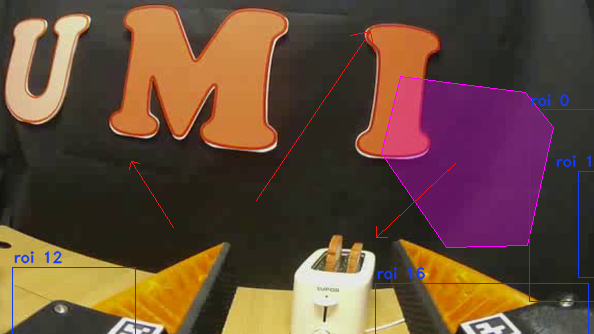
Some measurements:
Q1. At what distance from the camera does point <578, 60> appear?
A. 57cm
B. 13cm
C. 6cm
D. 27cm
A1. A

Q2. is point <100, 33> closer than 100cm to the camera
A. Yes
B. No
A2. A

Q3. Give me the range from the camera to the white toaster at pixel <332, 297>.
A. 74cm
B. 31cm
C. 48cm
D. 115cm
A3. C

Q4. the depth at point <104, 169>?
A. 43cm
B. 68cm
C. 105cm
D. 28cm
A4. B

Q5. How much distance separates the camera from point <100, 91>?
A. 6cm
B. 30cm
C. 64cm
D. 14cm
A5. C

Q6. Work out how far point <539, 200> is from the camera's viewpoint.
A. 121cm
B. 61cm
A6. B

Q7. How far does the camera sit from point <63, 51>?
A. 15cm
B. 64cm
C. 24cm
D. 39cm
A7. B

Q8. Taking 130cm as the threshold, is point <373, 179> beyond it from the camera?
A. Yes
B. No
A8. B

